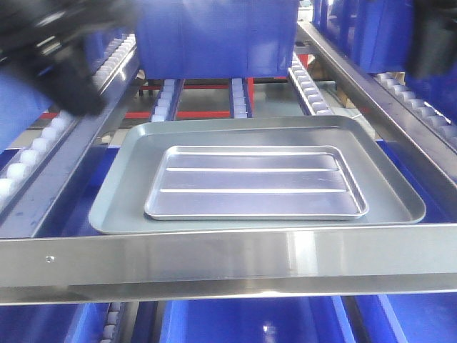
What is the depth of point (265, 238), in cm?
33.7
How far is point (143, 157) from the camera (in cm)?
49.9
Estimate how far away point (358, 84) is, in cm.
67.9
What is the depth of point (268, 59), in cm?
75.1
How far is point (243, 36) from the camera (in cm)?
72.6
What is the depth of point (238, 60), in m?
0.753
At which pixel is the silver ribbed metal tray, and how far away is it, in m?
(188, 182), 0.433 m
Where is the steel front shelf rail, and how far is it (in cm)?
(314, 261), 35.3 cm
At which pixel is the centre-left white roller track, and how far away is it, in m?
(166, 106), 0.678 m
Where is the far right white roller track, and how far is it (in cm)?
(437, 122), 59.0 cm
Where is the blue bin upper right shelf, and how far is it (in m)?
(375, 34), 0.729 m
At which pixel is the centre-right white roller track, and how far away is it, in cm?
(311, 101), 68.2 cm
